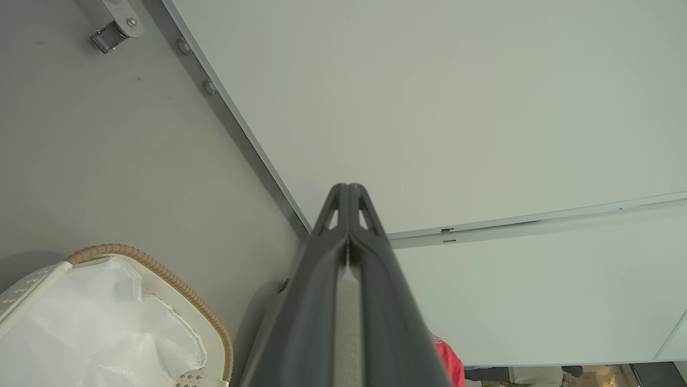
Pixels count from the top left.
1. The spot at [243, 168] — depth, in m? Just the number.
0.840
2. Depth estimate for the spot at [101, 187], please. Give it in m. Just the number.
0.468
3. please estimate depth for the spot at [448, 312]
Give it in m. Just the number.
1.052
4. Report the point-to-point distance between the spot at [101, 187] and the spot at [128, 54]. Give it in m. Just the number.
0.295
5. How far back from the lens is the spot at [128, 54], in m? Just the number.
0.566
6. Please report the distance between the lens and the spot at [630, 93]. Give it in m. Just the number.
0.544
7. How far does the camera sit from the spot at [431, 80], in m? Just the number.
0.608
